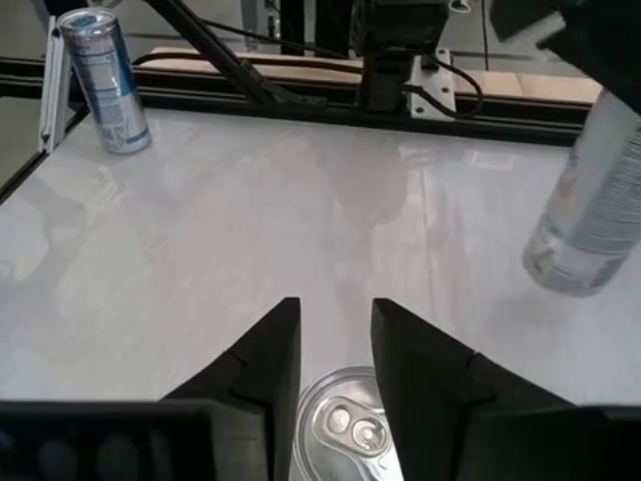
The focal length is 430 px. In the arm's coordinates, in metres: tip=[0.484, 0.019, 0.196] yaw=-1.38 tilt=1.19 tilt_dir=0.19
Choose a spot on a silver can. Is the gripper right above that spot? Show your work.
Silver can: at (347, 426)
Where the gripper would land: (327, 433)
Gap right in the image ~ 0.007 m
Gap up in the image ~ 0.002 m
Image right, in the arm's axes = (cos(yaw), sin(yaw)) = (cos(-1.38), sin(-1.38)) = (0.190, -0.982)
Image up, in the arm's axes = (-sin(yaw), cos(yaw)) = (0.982, 0.190)
Move = gap right * image right + gap up * image up = 0.007 * (0.190, -0.982) + 0.002 * (0.982, 0.190) = (0.003, -0.006) m
New position = tip + move = (0.484, 0.019) + (0.003, -0.006) = (0.487, 0.013) m
Distance to move = sqrt(0.003**2 + (-0.006)**2) = 0.007 m
Lined up (within 0.02 m)? 0.007 < 0.02, so yes
